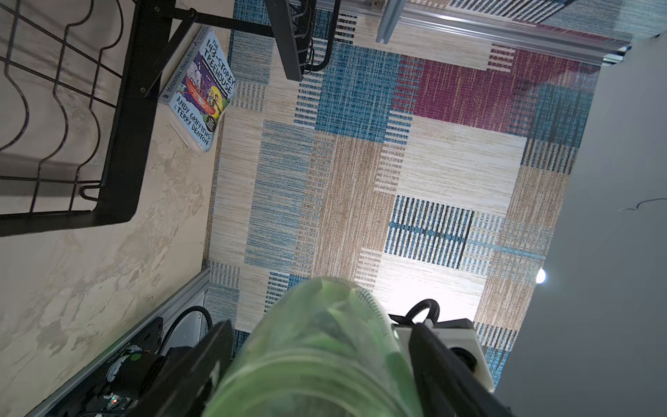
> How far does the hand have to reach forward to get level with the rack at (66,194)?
17.8 cm
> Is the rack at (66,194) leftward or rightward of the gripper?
Left
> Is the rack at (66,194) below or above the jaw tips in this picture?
Above
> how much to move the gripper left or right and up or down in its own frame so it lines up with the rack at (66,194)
Left by 29.1 cm, down by 2.4 cm
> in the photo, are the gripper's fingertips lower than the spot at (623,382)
No
